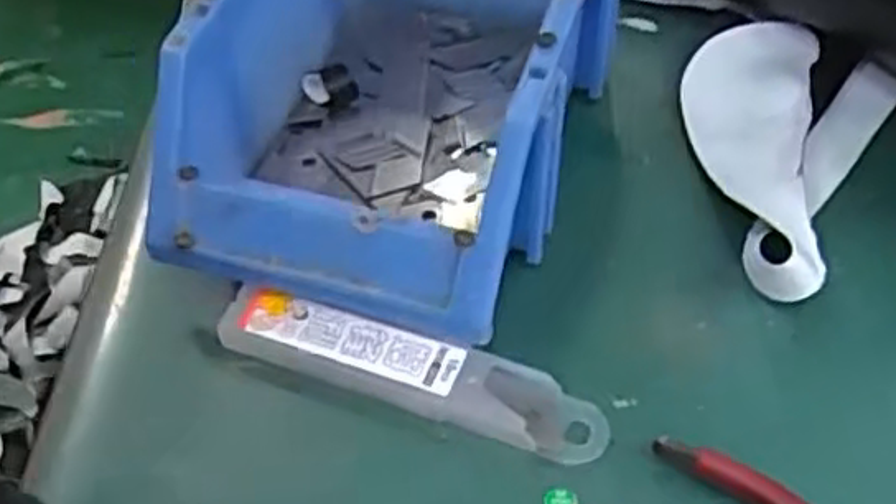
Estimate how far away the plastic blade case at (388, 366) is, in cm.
33.1
